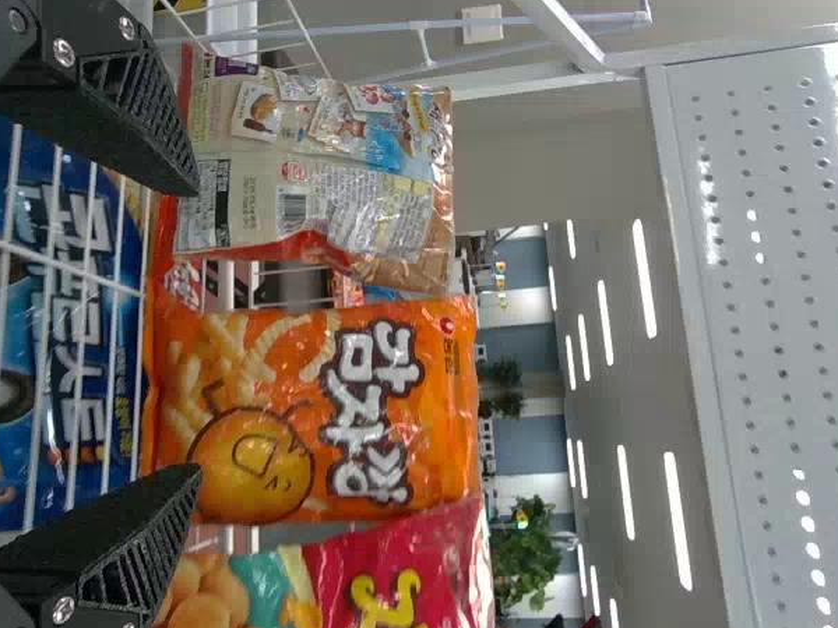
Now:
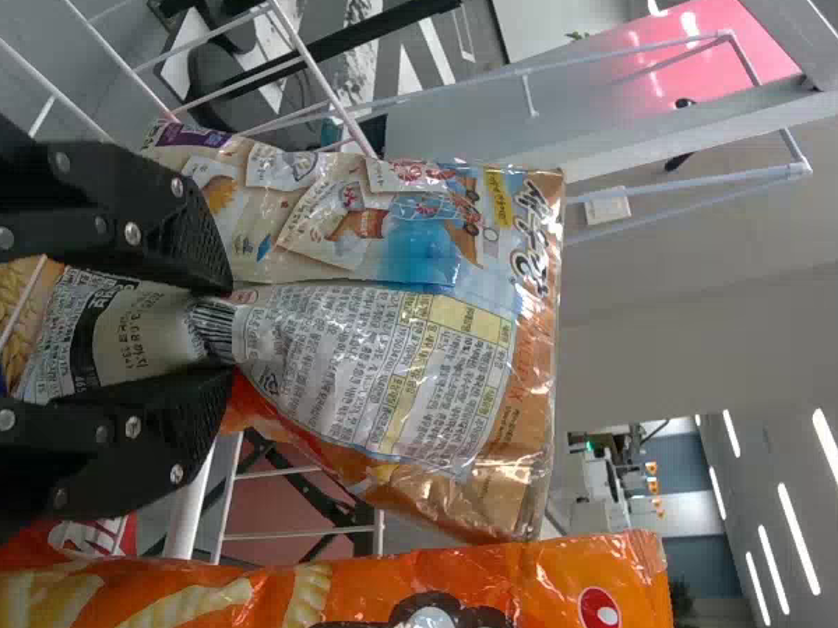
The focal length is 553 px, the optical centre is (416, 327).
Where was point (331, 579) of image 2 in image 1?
[340, 314]
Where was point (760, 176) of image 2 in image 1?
[612, 19]
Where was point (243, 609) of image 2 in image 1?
[309, 324]
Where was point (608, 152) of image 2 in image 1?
[471, 90]
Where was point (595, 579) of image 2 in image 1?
[446, 313]
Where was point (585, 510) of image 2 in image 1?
hidden
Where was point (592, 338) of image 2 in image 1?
[458, 156]
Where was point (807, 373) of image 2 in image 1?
[622, 194]
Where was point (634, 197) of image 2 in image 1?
[505, 26]
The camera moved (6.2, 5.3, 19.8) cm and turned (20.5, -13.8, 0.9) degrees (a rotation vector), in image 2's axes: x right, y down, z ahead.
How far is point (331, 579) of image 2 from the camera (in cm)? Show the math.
Same point in image 1: (340, 314)
Lens distortion: small
With the camera's turn undone = (340, 314) rotated by (-20.5, 13.8, -0.9) degrees = (476, 520)
Parallax in x = 476 - 331 = 145 px
Pixels from centre = 476 - 416 = 60 px
Depth = (focal length × move right - pixels from centre × move ahead) / parallax = (553 × 6.2 - 60 × 19.8) / 145 = (3428.6 - 1188) / 145 = 2240.6 / 145 = 15.5 cm
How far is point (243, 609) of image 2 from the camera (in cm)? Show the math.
Same point in image 1: (309, 324)
Lens distortion: small
With the camera's turn undone = (309, 324) rotated by (-20.5, 13.8, -0.9) degrees = (444, 530)
Parallax in x = 444 - 243 = 201 px
Pixels from centre = 444 - 416 = 28 px
Depth = (focal length × move right - pixels from centre × move ahead) / parallax = (553 × 6.2 - 28 × 19.8) / 201 = (3428.6 - 554.4) / 201 = 2874.2 / 201 = 14.3 cm
